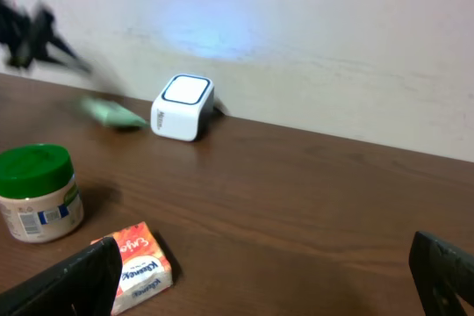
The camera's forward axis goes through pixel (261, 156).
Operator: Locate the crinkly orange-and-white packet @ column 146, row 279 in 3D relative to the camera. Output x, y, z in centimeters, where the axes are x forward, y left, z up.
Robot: (23.5, 9.6, -10.2)
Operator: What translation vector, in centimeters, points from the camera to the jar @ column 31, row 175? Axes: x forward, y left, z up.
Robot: (25.0, 20.5, -1.7)
